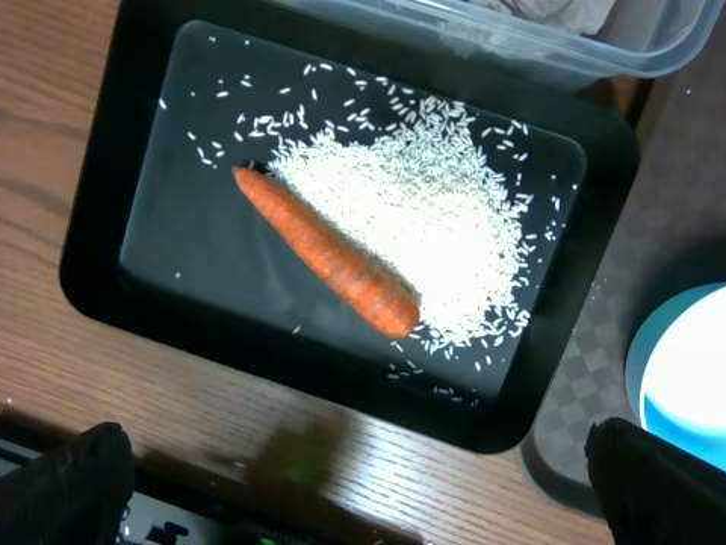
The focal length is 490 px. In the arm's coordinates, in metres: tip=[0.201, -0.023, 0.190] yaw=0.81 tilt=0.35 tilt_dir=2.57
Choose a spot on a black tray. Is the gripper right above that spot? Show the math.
Black tray: pixel (198, 311)
Where the gripper would land: (375, 299)
Offset right in the image ≈ -0.110 m
Offset up in the image ≈ -0.015 m
Image right, in the arm's axes = (cos(yaw), sin(yaw)) = (cos(0.81), sin(0.81)) = (0.689, 0.724)
Image up, in the arm's axes = (-sin(yaw), cos(yaw)) = (-0.724, 0.689)
Move = offset right · image right + offset up · image up = -0.110 · (0.689, 0.724) + (-0.015) · (-0.724, 0.689) = (-0.065, -0.090) m
Target = tip + move = (0.201, -0.023) + (-0.065, -0.090) = (0.136, -0.113) m
Distance to move = √((-0.065)² + (-0.090)²) = 0.111 m
Lined up (within 0.02 m)? 0.111 ≥ 0.02, so no
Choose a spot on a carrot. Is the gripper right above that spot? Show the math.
Carrot: pixel (360, 280)
Where the gripper would land: (375, 299)
Offset right in the image ≈ -0.008 m
Offset up in the image ≈ 0.009 m
Image right, in the arm's axes = (cos(yaw), sin(yaw)) = (cos(0.81), sin(0.81)) = (0.689, 0.724)
Image up, in the arm's axes = (-sin(yaw), cos(yaw)) = (-0.724, 0.689)
Move = offset right · image right + offset up · image up = -0.008 · (0.689, 0.724) + 0.009 · (-0.724, 0.689) = (-0.012, 0.000) m
Target = tip + move = (0.201, -0.023) + (-0.012, 0.000) = (0.189, -0.023) m
Distance to move = √((-0.012)² + 0.000²) = 0.012 m
Lined up (within 0.02 m)? 0.012 < 0.02, so yes
